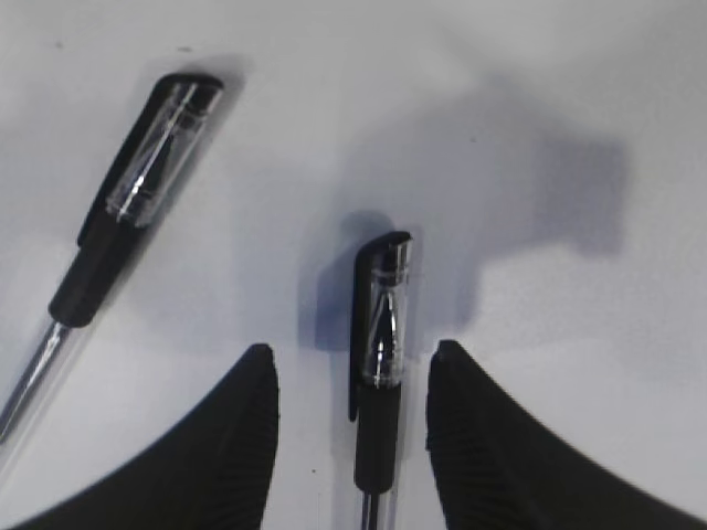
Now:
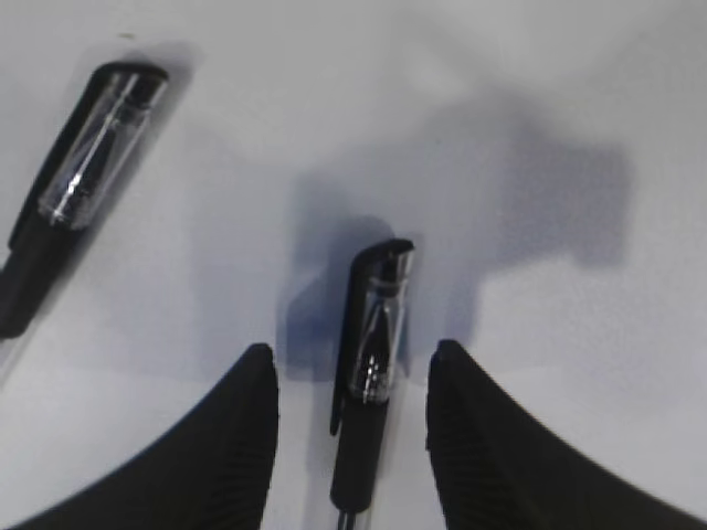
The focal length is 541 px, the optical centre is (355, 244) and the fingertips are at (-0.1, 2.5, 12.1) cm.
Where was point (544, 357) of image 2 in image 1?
[547, 340]
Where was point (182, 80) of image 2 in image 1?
[236, 87]
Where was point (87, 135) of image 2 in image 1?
[150, 141]
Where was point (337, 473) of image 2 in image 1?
[358, 457]
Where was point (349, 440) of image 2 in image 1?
[366, 425]
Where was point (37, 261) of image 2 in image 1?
[103, 256]
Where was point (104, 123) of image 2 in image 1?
[166, 129]
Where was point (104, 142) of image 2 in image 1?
[165, 147]
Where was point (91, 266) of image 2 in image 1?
[150, 259]
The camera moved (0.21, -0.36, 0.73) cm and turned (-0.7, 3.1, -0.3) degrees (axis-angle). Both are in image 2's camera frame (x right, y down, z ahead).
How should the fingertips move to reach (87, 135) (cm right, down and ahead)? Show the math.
In image 1: (150, 141)
Lens distortion: small
With the camera's turn undone = (150, 141) rotated by (0.7, -3.1, 0.3) degrees = (116, 131)
Parallax in x = 116 − 87 = 29 px
Pixels from centre = 116 − 355 = -239 px
Depth = (focal length × move right − pixels from centre × move ahead) / parallax = (541 × 0.21 − (-239) × 0.73) / 29 = (113.61 − (-174.47)) / 29 = 288.08 / 29 = 9.9 cm
Right of the camera = (x − centre x) × depth / focal length = (87 − 355) × 9.9 / 541 = -4.9 cm
Down from the camera = (y − centre y) × depth / focal length = (135 − 244) × 9.9 / 541 = -2.0 cm
Offset = (right, down, depth) − fingertips = (-4.9, -2.0, 9.9) − (-0.1, 2.5, 12.1) = (-4.8, -4.5, -2.2) cm
Would closing now pinch that exact spot? no
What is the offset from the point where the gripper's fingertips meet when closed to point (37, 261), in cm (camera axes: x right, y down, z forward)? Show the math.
In image 1: (103, 256)
Lens distortion: small
With the camera's turn undone = (103, 256) rotated by (0.7, -3.1, 0.3) degrees = (66, 248)
Parallax in x = 66 − 37 = 29 px
Pixels from centre = 66 − 355 = -289 px
Depth = (focal length × move right − pixels from centre × move ahead) / parallax = (541 × 0.21 − (-289) × 0.73) / 29 = (113.61 − (-210.97)) / 29 = 324.58 / 29 = 11.2 cm
Right of the camera = (x − centre x) × depth / focal length = (37 − 355) × 11.2 / 541 = -6.6 cm
Down from the camera = (y − centre y) × depth / focal length = (261 − 244) × 11.2 / 541 = 0.4 cm
Offset = (right, down, depth) − fingertips = (-6.6, 0.4, 11.2) − (-0.1, 2.5, 12.1) = (-6.5, -2.1, -0.9) cm
Would closing now pinch that exact spot? no
